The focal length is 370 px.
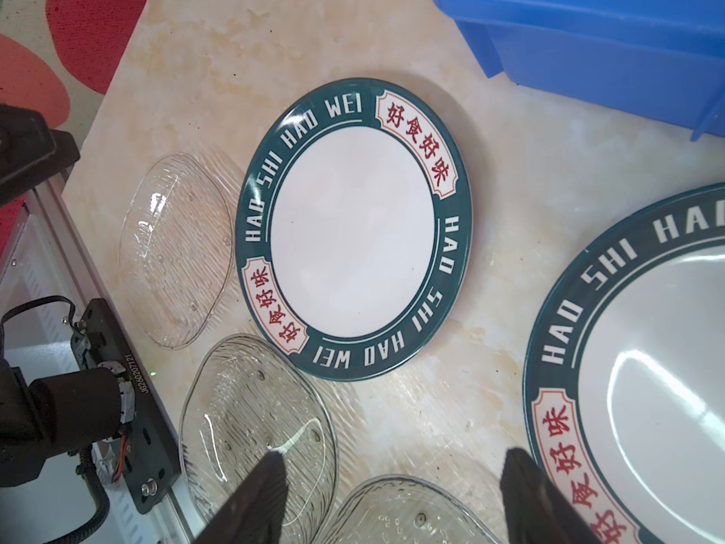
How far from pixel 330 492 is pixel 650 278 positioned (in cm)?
23.0

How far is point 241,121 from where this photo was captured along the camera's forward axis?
311mm

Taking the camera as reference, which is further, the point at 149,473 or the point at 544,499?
the point at 149,473

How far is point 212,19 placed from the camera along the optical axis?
334 mm

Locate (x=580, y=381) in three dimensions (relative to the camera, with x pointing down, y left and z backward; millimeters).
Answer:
(51, -109, -176)

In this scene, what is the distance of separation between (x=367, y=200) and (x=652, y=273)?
0.16 m

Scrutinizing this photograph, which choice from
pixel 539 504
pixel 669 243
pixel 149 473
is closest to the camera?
pixel 539 504

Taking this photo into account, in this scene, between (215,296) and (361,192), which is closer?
(361,192)

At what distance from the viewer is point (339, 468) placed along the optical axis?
0.26 metres

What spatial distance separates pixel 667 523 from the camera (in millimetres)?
161

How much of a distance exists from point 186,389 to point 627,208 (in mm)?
355

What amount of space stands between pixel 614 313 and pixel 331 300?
0.543 ft

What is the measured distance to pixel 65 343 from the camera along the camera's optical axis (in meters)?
0.45

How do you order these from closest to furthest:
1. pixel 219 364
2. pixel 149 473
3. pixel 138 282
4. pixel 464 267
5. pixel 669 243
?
pixel 669 243, pixel 464 267, pixel 219 364, pixel 149 473, pixel 138 282

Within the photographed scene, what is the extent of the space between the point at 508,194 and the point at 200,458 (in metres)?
0.32

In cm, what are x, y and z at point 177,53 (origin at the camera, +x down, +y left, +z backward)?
(-19.5, 17.4, -36.0)

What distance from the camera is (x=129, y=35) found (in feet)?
1.51

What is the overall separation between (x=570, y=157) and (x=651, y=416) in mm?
125

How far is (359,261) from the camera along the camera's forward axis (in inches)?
9.56

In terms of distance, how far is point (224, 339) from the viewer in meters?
0.32

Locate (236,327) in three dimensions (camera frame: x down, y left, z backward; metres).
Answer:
(0.042, 0.101, -0.311)

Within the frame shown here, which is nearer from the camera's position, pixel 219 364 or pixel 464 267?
pixel 464 267

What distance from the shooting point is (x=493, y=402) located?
0.20 meters
